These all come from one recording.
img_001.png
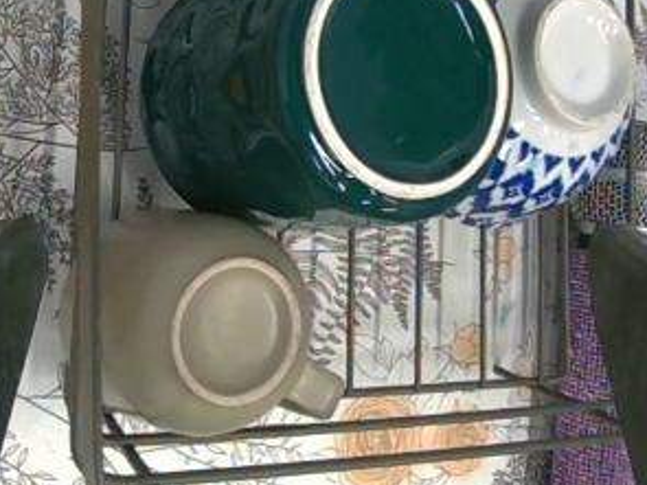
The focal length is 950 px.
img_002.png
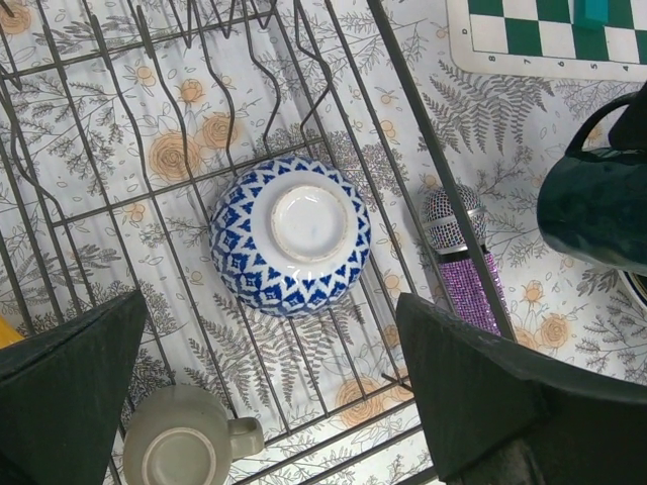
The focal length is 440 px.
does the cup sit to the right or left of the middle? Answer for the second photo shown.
Left.
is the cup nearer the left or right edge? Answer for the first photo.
Left.
